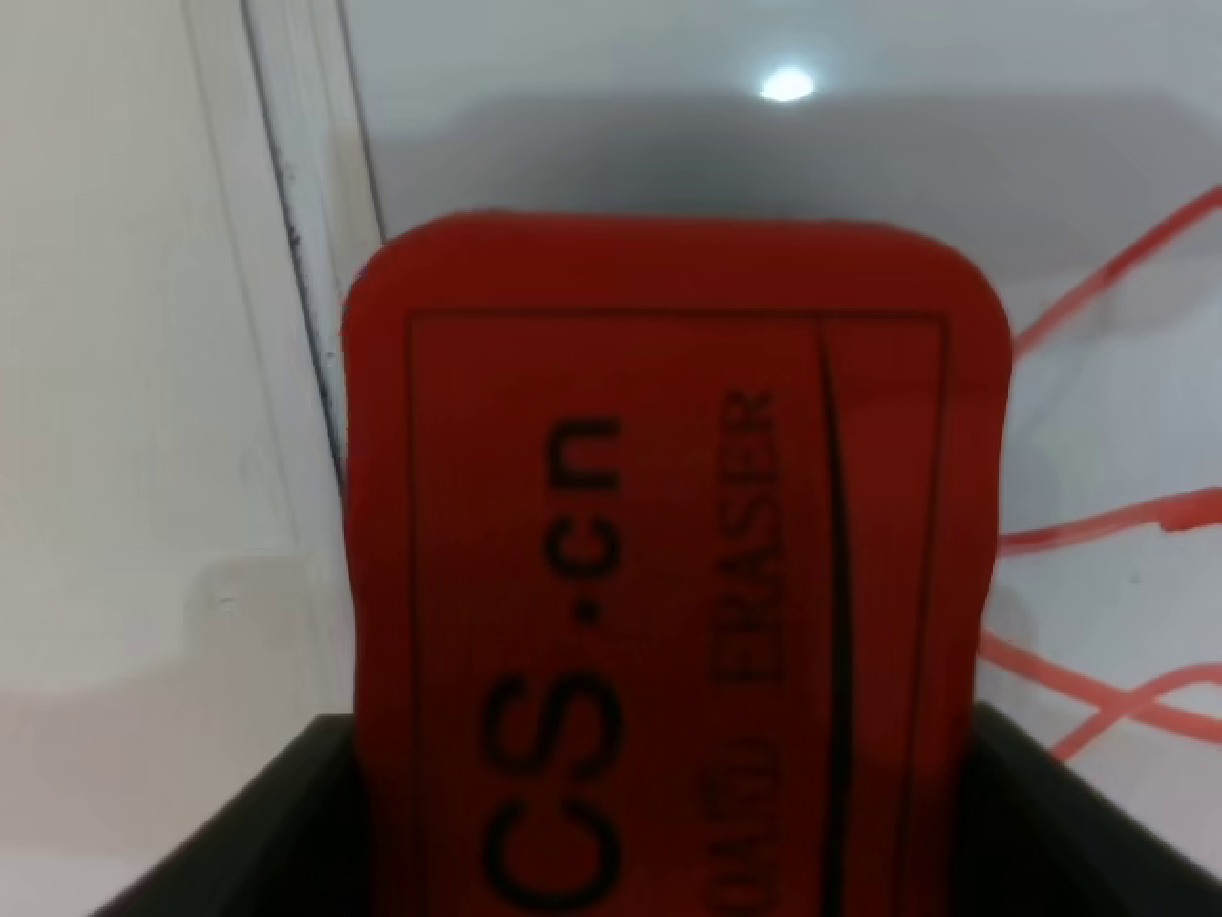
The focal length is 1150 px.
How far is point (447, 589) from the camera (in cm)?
9.1
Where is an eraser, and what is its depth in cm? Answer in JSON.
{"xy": [669, 574], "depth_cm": 9.1}
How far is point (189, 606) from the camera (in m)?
0.14
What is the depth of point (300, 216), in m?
0.12
